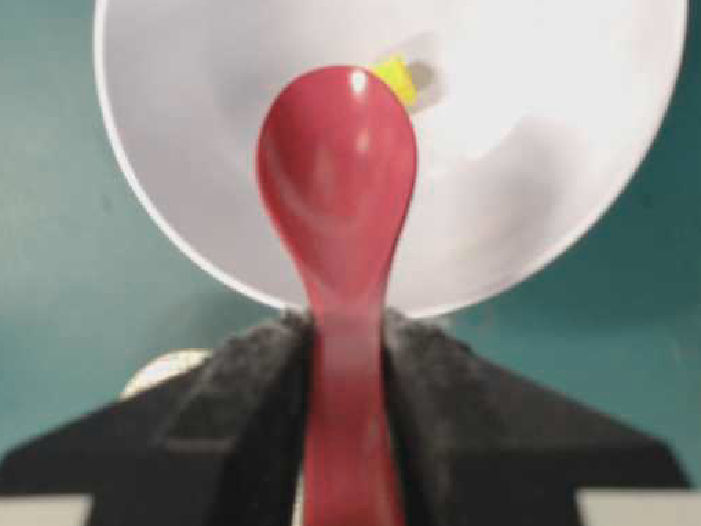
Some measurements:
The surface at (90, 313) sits 31.3 cm from the camera.
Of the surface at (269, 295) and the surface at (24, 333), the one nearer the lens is the surface at (269, 295).
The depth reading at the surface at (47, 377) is 31.7 cm.
